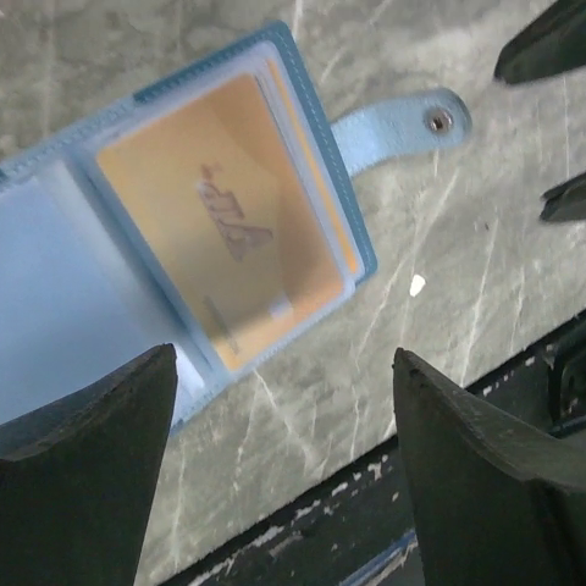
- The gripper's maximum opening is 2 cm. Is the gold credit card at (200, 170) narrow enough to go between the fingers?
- no
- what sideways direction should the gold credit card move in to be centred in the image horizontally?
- right
